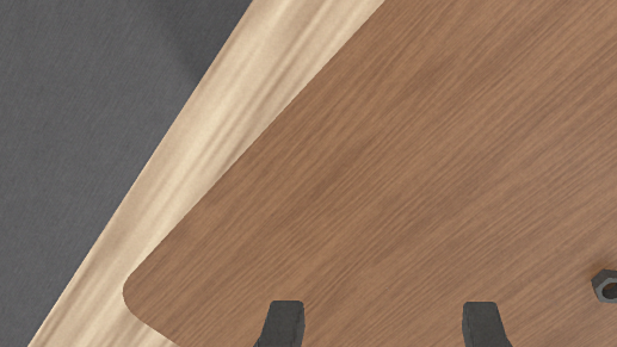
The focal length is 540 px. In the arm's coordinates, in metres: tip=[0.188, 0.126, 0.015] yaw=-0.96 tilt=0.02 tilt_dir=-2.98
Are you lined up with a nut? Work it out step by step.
Nut: at (612, 292)
Where the gripper would land: (386, 141)
Offset right in the image ≈ 0.100 m
Offset up in the image ≈ -0.069 m
Image right, in the arm's axes = (cos(yaw), sin(yaw)) = (cos(-0.96), sin(-0.96)) = (0.574, -0.819)
Image up, in the arm's axes = (-sin(yaw), cos(yaw)) = (0.819, 0.574)
Move = offset right × image right + offset up × image up = 0.100 × (0.574, -0.819) + (-0.069) × (0.819, 0.574) = (0.001, -0.122) m
Goal = tip + move = (0.188, 0.126) + (0.001, -0.122) = (0.189, 0.004) m
Length of the move = √(0.001² + (-0.122)²) = 0.122 m
Lined up (within 0.02 m)? 0.122 ≥ 0.02, so no
